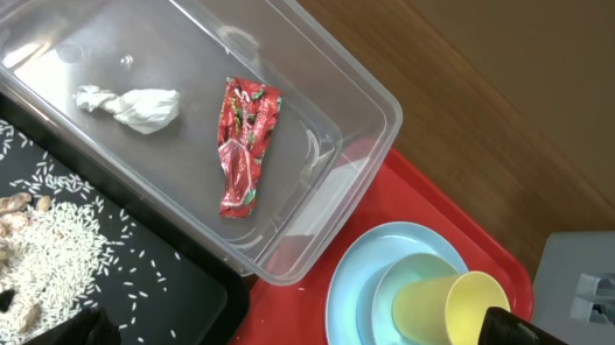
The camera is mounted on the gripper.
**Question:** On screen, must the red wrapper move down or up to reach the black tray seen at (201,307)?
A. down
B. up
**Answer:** A.

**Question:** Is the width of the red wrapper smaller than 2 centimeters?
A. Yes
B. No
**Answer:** B.

